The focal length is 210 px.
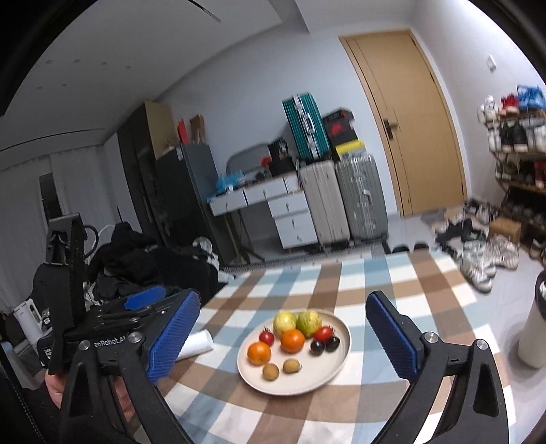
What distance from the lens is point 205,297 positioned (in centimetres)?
80.3

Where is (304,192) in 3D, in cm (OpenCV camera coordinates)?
(18.7, -37.5, 177.2)

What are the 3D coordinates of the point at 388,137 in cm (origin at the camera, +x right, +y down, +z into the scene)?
(109.0, -102.7, 180.4)

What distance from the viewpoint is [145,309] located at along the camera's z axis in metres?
0.12

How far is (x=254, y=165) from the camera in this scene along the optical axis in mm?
2236

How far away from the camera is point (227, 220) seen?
234.6cm

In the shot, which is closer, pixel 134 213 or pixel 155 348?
pixel 155 348

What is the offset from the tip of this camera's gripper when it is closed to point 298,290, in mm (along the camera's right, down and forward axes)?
(39, 106, 414)

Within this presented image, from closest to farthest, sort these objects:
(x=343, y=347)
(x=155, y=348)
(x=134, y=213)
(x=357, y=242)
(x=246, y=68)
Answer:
1. (x=155, y=348)
2. (x=343, y=347)
3. (x=357, y=242)
4. (x=246, y=68)
5. (x=134, y=213)

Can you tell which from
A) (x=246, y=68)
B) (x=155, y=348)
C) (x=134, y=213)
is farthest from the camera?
(x=134, y=213)

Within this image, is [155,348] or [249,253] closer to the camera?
[155,348]

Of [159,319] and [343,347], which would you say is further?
[343,347]

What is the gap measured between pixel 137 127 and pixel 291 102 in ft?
7.16

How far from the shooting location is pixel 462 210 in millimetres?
1627

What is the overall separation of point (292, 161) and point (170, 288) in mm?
1518

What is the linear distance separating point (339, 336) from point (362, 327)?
0.05 m

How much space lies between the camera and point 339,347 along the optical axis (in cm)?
30.8

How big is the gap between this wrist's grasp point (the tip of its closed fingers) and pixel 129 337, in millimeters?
94

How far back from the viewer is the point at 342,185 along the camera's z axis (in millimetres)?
1655

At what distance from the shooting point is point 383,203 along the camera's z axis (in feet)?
5.21

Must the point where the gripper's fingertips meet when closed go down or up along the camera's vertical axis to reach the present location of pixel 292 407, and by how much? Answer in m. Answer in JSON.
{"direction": "down", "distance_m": 0.205}

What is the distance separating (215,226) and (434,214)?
239.5cm

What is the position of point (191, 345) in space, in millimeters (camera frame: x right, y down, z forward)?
(-194, 230, 368)

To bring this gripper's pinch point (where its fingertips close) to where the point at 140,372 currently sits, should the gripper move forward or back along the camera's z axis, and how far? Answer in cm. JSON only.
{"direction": "back", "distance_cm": 8.3}

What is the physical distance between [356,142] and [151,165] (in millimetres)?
2449

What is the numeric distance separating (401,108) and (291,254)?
195.9 cm

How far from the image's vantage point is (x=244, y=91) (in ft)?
6.63
